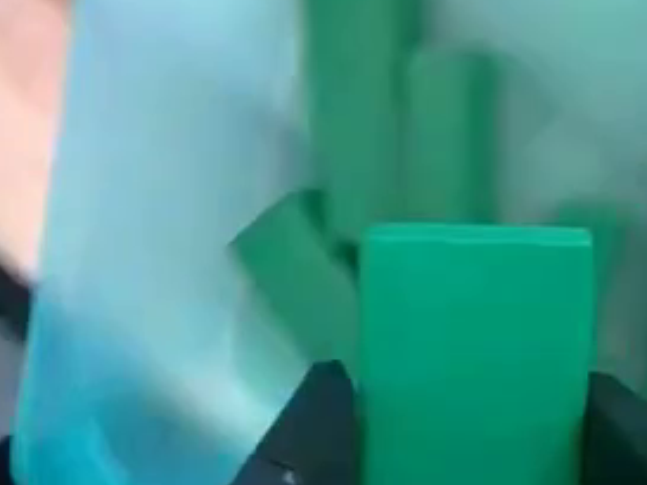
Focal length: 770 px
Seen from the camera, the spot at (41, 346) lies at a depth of 180 mm.
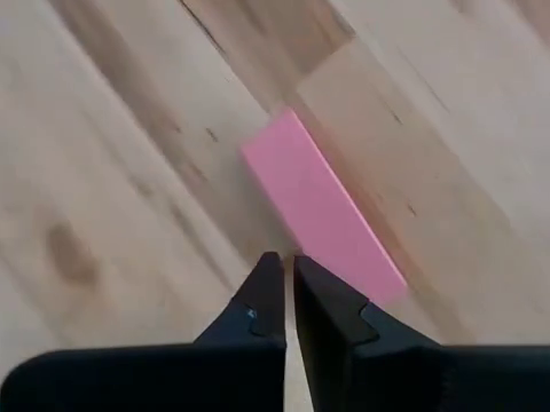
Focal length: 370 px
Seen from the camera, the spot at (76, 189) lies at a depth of 161 mm.
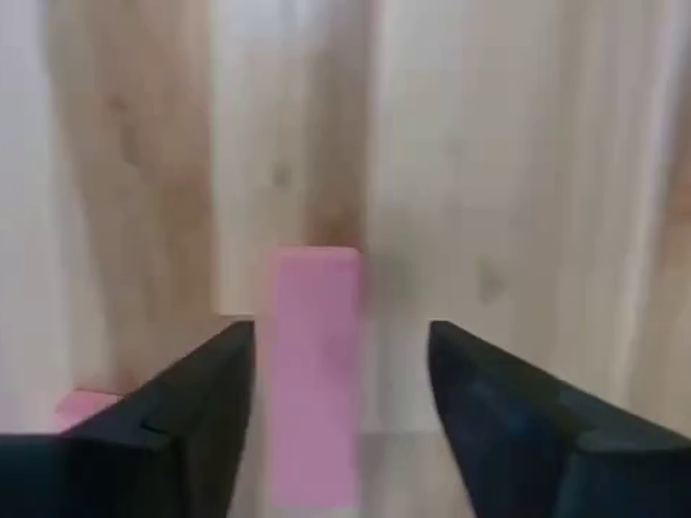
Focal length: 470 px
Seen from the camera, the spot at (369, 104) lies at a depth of 130 mm.
